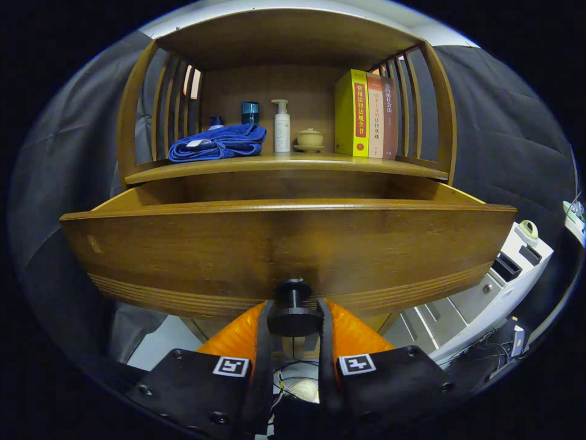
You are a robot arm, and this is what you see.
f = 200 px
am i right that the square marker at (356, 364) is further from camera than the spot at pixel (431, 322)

No

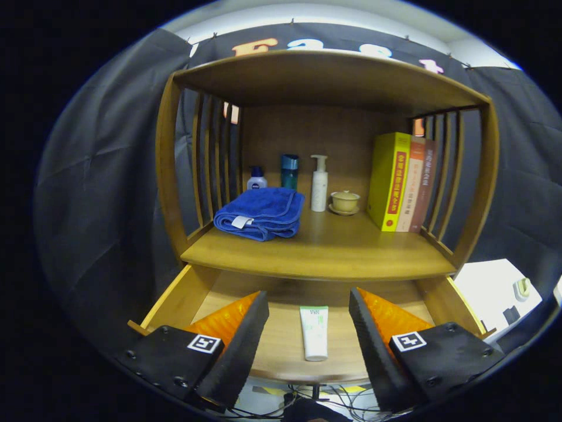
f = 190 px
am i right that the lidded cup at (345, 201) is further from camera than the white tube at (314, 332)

Yes

